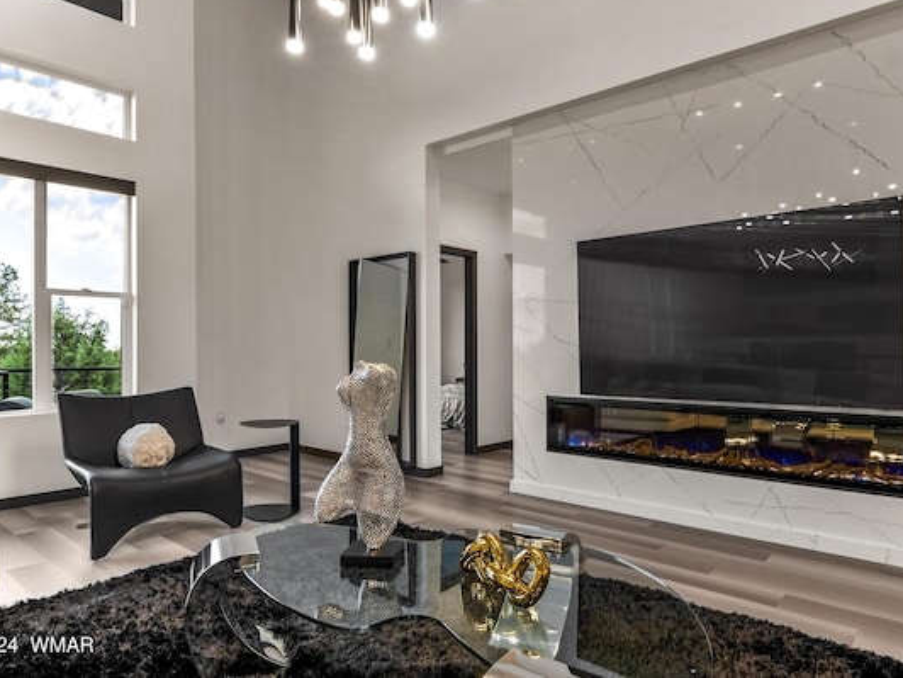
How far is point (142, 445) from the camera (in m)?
3.777
